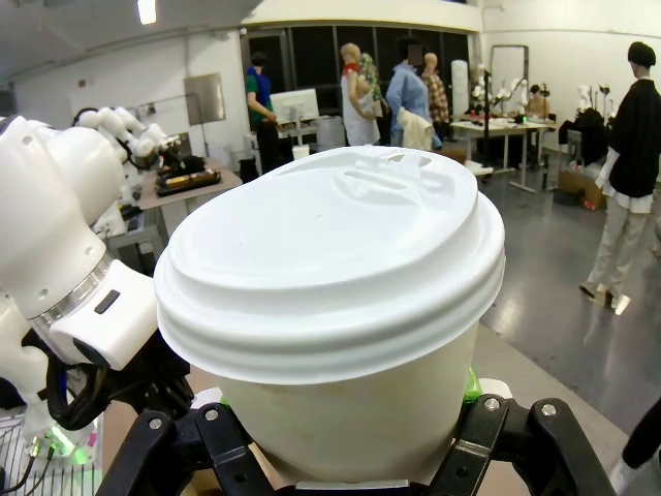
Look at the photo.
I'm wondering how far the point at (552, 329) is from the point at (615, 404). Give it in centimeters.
Somewhere around 69.0 cm.

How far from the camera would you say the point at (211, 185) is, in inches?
It's about 79.2 in away.

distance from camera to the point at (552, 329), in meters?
It's 2.027 m away.

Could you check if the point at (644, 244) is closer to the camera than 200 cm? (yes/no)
no

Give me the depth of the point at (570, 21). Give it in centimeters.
Depth: 416.0 cm.

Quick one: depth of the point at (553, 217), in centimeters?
The point at (553, 217) sits about 353.1 cm away.

